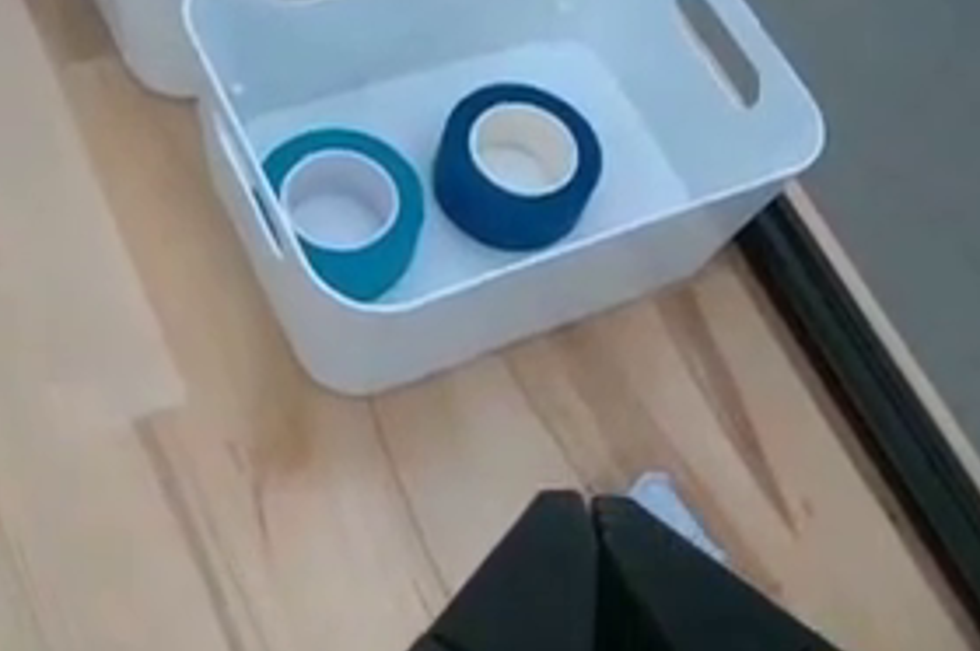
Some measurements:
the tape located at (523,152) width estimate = 5.9 centimetres
